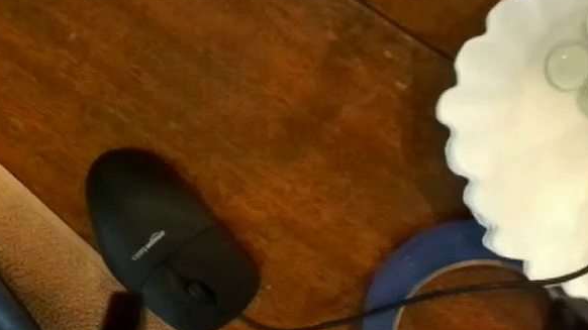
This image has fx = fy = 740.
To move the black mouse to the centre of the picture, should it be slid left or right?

right

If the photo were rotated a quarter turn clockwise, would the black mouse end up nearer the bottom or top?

top

